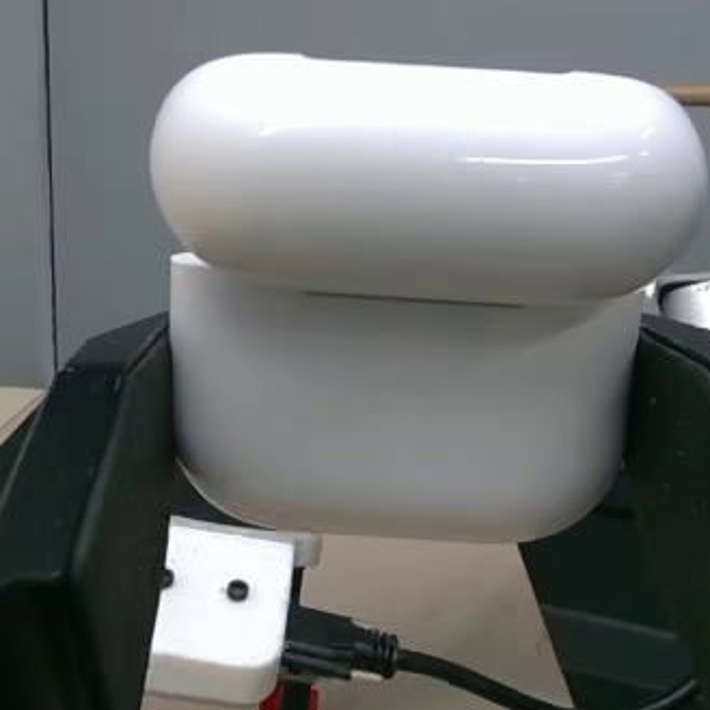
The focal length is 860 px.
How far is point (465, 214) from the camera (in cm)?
7.3
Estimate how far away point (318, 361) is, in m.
0.087
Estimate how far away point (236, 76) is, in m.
0.077
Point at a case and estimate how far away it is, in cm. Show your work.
Location: (406, 361)
Edge pixels: (405, 536), (433, 68)
Apparent size = √((433 - 405)² + (536 - 68)²) = 469 px
Physical size ≈ 4.9 cm
Depth = focal length × physical size / apparent size = 860 × 4.9 / 469 = 9.0 cm
